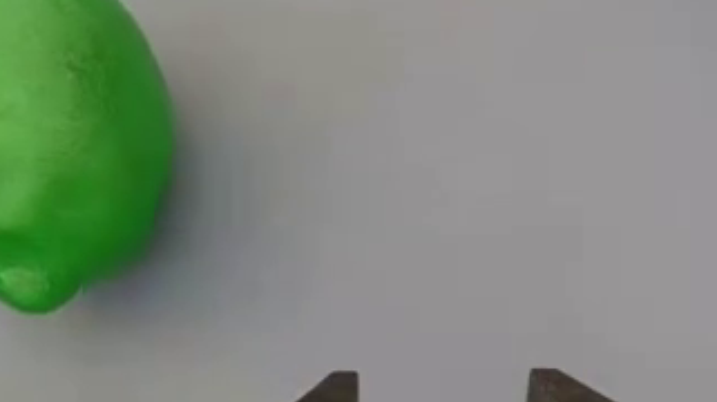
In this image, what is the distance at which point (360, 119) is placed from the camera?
0.197 metres

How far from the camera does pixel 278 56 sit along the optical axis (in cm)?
21.0

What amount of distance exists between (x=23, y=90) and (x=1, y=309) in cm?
7.8

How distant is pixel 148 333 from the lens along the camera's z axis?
0.626 ft

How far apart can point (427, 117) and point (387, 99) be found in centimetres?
1.2

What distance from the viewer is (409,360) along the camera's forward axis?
17.2 cm

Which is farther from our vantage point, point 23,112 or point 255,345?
point 255,345

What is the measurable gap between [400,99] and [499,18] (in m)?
0.034

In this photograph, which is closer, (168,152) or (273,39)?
(168,152)

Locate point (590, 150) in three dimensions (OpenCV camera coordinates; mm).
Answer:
(58, -12, 180)

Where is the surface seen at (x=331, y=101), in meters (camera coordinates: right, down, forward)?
(-0.007, -0.027, 0.201)

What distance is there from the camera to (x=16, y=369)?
0.196 metres

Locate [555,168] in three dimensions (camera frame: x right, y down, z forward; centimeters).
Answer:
(4.9, -0.8, 18.1)

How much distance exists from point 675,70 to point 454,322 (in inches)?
3.30

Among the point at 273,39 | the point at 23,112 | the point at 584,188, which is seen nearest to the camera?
the point at 23,112

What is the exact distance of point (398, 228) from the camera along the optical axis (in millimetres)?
185

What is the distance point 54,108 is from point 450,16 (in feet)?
0.343

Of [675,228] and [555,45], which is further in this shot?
[555,45]

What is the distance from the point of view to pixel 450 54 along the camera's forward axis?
198mm

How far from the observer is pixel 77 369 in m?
0.192

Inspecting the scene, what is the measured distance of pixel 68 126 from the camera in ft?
0.515

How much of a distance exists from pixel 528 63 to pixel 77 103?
4.36 inches

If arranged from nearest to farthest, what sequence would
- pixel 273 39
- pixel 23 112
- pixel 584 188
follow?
pixel 23 112, pixel 584 188, pixel 273 39
